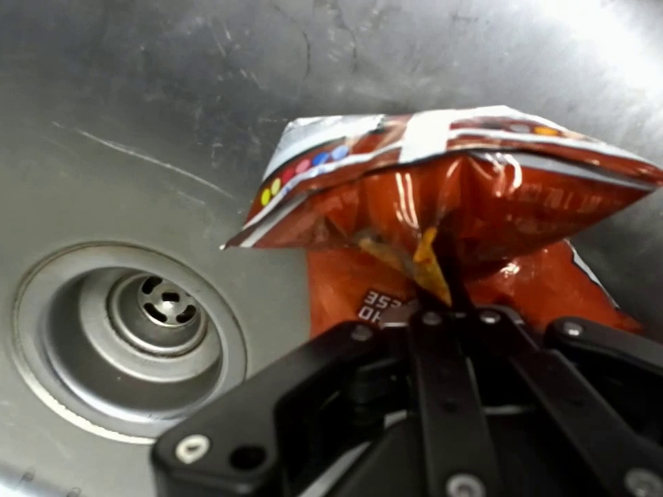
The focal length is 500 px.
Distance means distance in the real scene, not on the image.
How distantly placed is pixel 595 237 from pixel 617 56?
0.07 m

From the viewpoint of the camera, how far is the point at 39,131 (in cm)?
20.5

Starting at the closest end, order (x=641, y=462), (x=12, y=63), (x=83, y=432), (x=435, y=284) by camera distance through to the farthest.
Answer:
(x=641, y=462)
(x=435, y=284)
(x=12, y=63)
(x=83, y=432)

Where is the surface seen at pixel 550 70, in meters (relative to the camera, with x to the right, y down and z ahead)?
(0.078, -0.063, 0.176)

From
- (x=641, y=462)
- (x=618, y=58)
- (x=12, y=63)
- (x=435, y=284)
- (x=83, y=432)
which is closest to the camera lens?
(x=641, y=462)

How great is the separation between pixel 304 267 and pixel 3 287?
14.3 centimetres

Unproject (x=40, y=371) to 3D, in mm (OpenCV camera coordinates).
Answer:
(-148, 63, 260)

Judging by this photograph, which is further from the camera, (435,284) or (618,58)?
(618,58)

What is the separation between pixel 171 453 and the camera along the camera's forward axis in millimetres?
84

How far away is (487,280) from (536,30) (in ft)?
0.30

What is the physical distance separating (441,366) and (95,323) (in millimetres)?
234

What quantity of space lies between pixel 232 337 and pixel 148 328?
7.6cm

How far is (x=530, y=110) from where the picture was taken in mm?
182

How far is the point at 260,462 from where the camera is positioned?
0.09m

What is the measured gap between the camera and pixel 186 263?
226mm

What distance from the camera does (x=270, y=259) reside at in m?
0.22

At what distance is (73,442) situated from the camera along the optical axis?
271 mm

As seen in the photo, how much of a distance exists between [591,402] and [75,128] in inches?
7.95

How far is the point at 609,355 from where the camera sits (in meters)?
0.11

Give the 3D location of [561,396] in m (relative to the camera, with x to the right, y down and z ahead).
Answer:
(0.040, 0.026, 0.088)

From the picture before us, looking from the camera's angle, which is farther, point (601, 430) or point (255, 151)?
point (255, 151)

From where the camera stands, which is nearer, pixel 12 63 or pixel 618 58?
pixel 618 58

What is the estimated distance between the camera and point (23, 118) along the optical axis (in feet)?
0.67
